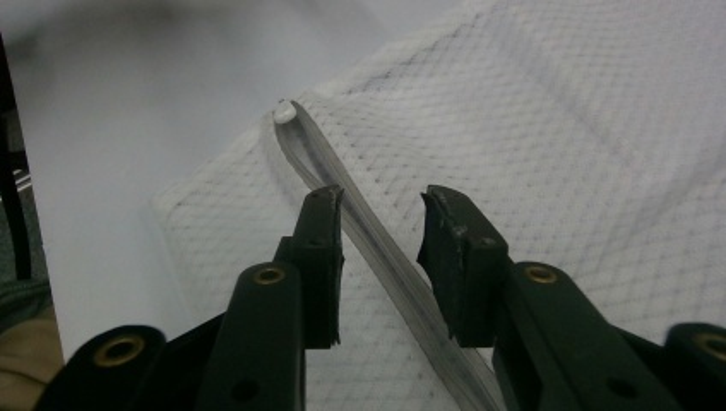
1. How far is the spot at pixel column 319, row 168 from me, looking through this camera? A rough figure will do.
Its depth is about 18 centimetres.
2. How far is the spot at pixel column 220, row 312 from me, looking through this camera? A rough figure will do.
Its depth is about 16 centimetres.
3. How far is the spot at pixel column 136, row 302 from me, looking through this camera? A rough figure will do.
Its depth is about 17 centimetres.
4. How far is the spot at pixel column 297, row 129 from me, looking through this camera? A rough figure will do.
Its depth is about 19 centimetres.
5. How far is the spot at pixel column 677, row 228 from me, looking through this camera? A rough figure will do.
Its depth is about 14 centimetres.
